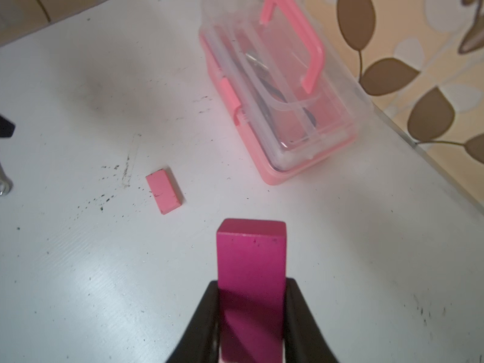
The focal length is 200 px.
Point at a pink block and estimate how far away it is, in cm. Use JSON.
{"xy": [250, 241], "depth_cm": 8.1}
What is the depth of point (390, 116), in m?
0.416
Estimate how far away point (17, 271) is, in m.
0.270
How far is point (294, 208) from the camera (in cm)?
33.8
